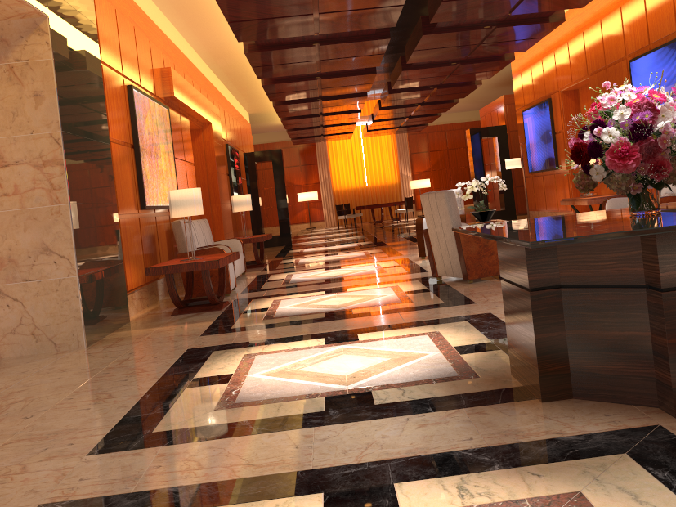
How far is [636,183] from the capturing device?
3213 mm

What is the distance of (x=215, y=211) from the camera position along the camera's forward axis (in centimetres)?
1387

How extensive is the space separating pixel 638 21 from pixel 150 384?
888 centimetres

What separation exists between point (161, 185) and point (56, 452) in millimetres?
6417

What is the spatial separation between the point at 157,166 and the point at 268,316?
138 inches

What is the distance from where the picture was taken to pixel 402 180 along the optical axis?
30.1 metres

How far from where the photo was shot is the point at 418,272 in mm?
8857

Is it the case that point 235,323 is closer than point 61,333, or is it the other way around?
point 61,333

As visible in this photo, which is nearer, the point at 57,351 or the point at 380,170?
the point at 57,351

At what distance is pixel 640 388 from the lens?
295 cm

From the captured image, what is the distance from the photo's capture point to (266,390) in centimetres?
397

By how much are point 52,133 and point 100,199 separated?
97 cm

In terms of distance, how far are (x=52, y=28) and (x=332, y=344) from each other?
3.52 m

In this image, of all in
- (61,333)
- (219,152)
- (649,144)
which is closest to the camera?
(649,144)

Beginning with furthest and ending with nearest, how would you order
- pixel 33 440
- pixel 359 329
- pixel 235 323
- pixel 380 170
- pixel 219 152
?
pixel 380 170 > pixel 219 152 > pixel 235 323 > pixel 359 329 > pixel 33 440

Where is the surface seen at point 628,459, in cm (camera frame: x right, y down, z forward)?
(97, 69, 245)

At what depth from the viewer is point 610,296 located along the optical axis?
9.79 feet

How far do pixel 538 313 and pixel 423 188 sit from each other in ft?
90.1

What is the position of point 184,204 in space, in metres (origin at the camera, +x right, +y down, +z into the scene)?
(-1.56, -0.50, 7.37)

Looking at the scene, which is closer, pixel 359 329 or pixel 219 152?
pixel 359 329

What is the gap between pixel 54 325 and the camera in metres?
6.06

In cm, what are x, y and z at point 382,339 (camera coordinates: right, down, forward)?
(31, 58, 496)

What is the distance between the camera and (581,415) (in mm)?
2935
